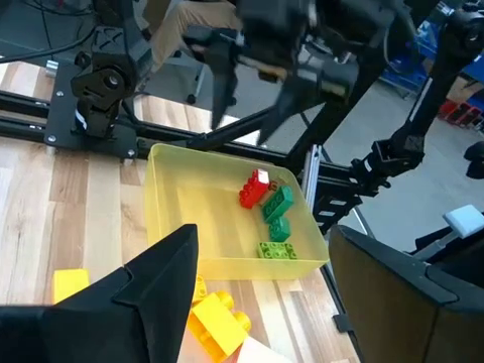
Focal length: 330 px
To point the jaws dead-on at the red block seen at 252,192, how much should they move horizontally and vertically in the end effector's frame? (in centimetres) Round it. right by 1, down by 14
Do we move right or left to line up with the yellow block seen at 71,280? left
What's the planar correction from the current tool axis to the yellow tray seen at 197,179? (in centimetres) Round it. left by 8, down by 12
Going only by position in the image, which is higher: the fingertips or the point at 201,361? the fingertips
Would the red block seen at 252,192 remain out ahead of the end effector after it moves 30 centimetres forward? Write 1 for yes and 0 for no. 1
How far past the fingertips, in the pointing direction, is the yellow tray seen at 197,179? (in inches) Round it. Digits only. 17
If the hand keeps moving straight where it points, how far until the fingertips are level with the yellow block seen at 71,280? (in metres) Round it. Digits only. 0.17
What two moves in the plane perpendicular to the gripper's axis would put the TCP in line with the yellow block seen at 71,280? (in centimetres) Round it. left by 18, down by 14
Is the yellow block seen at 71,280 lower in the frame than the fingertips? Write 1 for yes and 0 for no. 1
